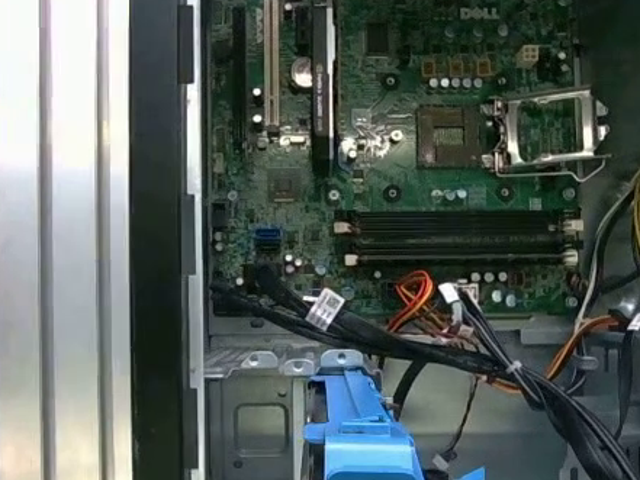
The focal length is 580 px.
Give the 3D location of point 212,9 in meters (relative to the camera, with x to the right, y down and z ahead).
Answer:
(-0.072, -0.154, 0.398)

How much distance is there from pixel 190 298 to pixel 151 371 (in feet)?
0.105

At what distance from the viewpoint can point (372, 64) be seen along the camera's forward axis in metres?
0.396

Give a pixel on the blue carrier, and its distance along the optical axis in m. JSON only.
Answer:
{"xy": [364, 473], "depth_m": 0.109}

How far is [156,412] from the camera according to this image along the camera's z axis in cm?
21.5

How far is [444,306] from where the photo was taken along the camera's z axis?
0.327 meters

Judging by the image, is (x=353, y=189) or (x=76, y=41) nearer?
(x=353, y=189)

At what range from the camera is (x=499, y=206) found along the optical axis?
387 mm

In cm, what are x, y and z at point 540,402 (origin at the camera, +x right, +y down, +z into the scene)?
(12.3, 9.1, 31.4)

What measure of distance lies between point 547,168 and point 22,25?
372 mm

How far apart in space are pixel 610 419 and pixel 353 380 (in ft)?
0.693

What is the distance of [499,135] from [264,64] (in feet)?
0.531

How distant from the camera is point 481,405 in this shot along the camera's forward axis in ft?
1.280

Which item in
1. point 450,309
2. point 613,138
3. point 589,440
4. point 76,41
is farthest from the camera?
point 76,41

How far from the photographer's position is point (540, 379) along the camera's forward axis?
1.050ft

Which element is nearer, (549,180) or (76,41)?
(549,180)

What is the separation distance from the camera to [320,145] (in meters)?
0.320

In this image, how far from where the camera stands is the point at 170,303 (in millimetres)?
219
